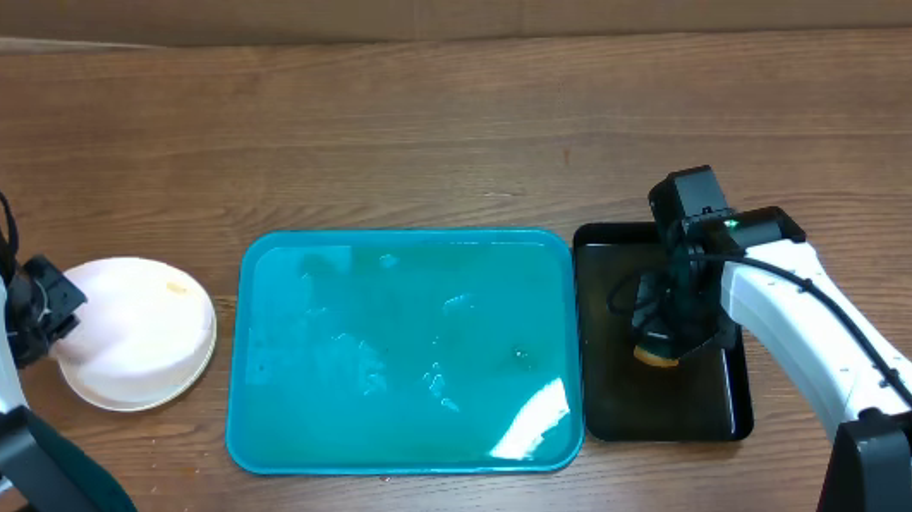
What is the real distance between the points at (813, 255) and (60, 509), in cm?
52.7
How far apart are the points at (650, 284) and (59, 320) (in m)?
0.571
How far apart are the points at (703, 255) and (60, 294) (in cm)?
58.0
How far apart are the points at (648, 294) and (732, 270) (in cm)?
20.6
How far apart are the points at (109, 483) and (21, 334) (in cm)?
27.8
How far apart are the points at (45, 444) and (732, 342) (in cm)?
60.2
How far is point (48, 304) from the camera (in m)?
0.724
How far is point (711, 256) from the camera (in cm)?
60.6
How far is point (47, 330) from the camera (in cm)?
72.9
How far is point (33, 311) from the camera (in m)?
0.693
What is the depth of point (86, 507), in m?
0.454
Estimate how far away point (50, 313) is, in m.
0.729
